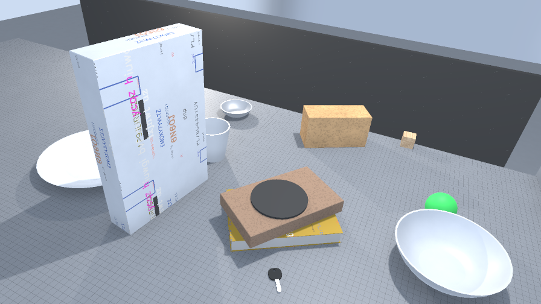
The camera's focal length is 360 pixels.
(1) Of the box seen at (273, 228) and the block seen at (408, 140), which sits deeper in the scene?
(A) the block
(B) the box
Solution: (A) the block
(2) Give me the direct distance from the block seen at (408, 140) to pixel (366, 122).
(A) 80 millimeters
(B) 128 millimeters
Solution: (B) 128 millimeters
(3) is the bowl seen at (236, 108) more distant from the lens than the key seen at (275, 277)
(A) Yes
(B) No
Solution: (A) Yes
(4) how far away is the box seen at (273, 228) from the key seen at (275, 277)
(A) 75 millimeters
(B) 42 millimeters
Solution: (A) 75 millimeters
